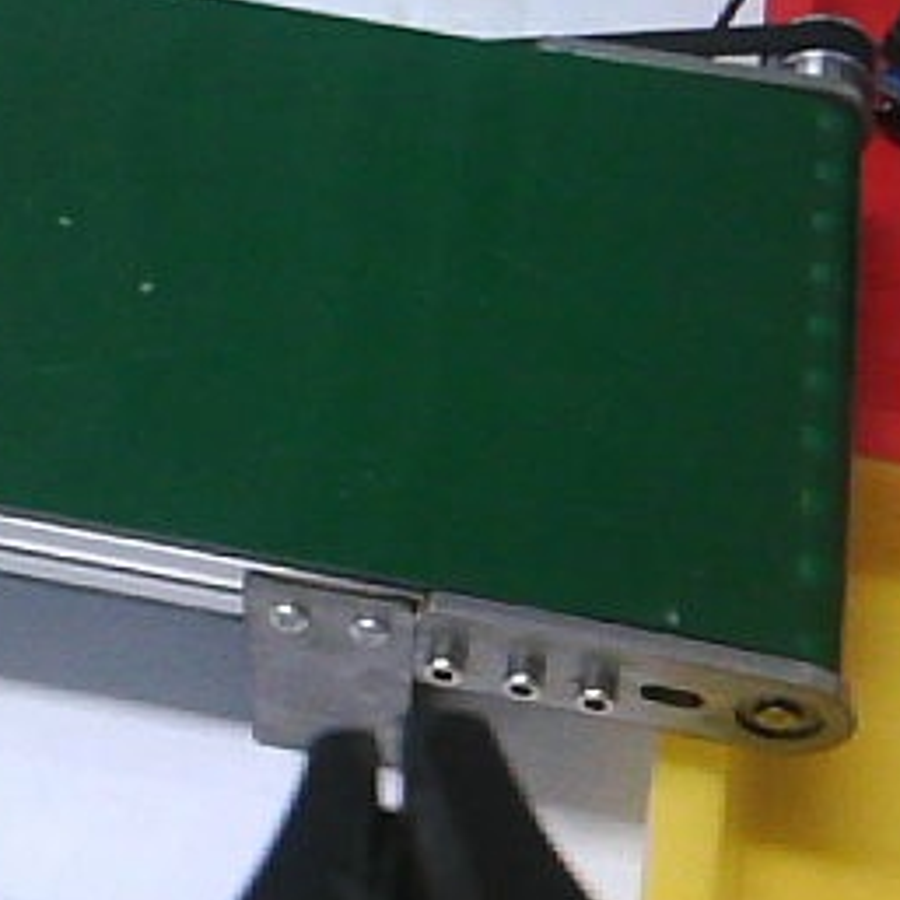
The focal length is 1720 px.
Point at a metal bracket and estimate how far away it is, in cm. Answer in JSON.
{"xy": [344, 656], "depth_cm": 33.4}
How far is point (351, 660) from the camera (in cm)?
33.5
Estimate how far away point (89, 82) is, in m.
0.39
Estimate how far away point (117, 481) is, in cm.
33.0
